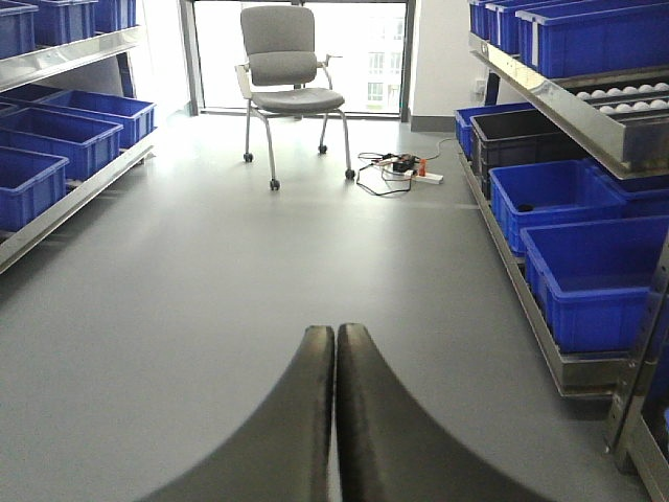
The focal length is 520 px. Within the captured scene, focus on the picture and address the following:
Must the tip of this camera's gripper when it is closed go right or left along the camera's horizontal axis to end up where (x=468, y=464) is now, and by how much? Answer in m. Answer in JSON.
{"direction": "right", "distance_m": 0.017}

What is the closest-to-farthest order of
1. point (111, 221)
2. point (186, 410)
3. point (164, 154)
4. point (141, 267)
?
point (186, 410)
point (141, 267)
point (111, 221)
point (164, 154)

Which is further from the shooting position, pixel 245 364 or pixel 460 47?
pixel 460 47

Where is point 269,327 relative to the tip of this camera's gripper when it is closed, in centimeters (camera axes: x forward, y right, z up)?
(157.9, -21.3, -27.6)

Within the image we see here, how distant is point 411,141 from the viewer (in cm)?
355.6

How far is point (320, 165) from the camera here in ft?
10.23

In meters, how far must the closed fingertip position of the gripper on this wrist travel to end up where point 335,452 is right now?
0.02

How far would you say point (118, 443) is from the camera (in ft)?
4.22

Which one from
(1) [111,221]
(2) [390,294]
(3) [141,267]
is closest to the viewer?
(2) [390,294]

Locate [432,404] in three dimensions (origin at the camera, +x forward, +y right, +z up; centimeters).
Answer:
(139.5, 26.2, -45.5)

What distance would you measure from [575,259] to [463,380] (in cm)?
46.2

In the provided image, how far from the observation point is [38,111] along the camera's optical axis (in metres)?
2.47

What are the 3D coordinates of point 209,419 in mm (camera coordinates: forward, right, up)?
(1354, -324, -482)

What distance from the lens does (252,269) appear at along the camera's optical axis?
2030 mm

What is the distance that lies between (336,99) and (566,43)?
156.7cm

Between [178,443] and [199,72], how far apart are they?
342.2 cm

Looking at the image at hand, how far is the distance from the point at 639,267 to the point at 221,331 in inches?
49.29

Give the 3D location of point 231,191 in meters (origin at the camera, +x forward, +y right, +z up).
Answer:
(2.740, -0.543, 0.226)

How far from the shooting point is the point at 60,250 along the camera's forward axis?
2171 millimetres

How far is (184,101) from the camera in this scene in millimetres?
4081

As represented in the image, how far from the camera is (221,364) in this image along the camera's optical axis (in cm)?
154.1

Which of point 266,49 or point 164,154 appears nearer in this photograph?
point 266,49

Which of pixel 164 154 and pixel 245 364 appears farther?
pixel 164 154

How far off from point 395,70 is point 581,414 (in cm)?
317.9

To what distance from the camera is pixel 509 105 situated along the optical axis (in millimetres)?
2540

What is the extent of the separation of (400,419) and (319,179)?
9.350 feet

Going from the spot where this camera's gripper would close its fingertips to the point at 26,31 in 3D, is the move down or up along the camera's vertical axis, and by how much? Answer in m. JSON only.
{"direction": "up", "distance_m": 0.729}
